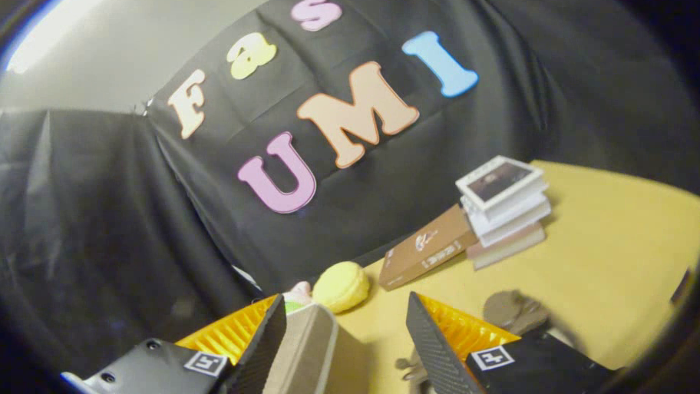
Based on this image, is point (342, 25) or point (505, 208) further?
point (342, 25)

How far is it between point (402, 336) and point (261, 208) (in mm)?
871

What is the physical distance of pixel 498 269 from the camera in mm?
427

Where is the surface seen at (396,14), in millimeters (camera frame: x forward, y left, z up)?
(752, -191, 862)

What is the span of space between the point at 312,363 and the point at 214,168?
42.08 inches

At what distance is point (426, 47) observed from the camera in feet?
2.55

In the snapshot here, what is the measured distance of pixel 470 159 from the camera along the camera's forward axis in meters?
0.85

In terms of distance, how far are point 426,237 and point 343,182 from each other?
0.45 meters

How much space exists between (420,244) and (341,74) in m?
0.76

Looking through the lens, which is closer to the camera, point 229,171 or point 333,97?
point 333,97

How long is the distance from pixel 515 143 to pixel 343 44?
80.0 cm

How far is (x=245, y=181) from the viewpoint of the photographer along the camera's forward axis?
3.420ft

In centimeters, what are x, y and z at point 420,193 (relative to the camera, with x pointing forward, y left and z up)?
(92.3, -26.7, 1.7)

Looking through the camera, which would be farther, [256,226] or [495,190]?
[256,226]

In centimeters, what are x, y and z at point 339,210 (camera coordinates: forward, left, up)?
(100.6, 4.2, -6.3)

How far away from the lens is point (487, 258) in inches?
17.59

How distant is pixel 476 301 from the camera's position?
378 millimetres

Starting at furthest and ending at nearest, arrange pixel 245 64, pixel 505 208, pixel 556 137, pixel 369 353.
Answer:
pixel 245 64
pixel 556 137
pixel 505 208
pixel 369 353

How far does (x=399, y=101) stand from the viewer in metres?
0.86

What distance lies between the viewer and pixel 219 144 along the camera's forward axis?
1020 mm

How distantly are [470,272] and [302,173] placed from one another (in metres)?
0.74

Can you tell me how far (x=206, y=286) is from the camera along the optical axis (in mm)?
867

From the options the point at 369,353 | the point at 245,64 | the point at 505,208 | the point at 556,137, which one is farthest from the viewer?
the point at 245,64
